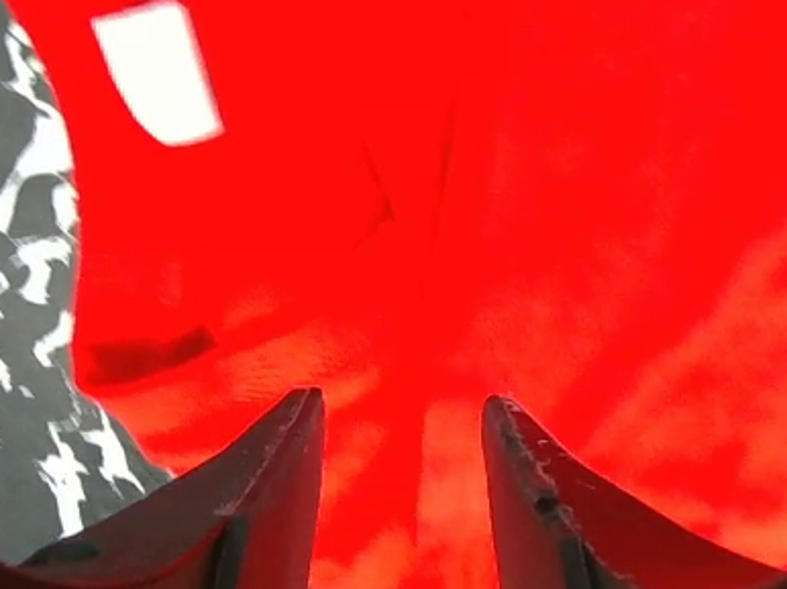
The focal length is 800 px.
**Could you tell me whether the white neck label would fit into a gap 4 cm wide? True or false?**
true

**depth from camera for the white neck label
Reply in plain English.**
About 16.0 cm from the camera.

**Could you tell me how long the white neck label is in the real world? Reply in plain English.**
Estimated 2.8 cm.

